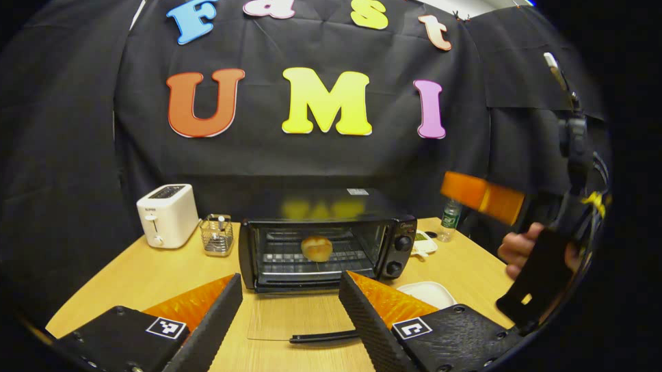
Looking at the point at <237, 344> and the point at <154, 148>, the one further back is the point at <154, 148>.
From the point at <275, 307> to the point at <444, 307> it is 352 mm.
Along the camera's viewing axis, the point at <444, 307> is 351 mm out.
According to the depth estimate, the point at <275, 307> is 353 mm from the camera.
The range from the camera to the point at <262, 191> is 720 mm.
